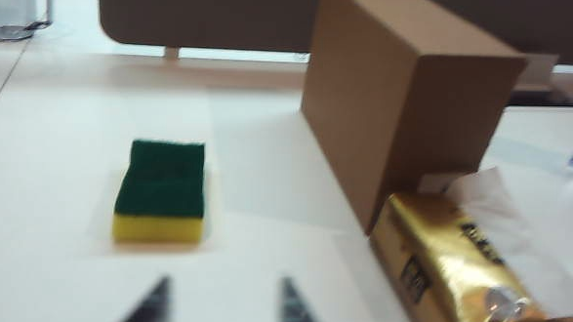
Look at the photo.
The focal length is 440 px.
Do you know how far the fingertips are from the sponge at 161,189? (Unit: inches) Roughly 11.4in.
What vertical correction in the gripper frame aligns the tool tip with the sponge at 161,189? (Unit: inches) Down by 6.1in.
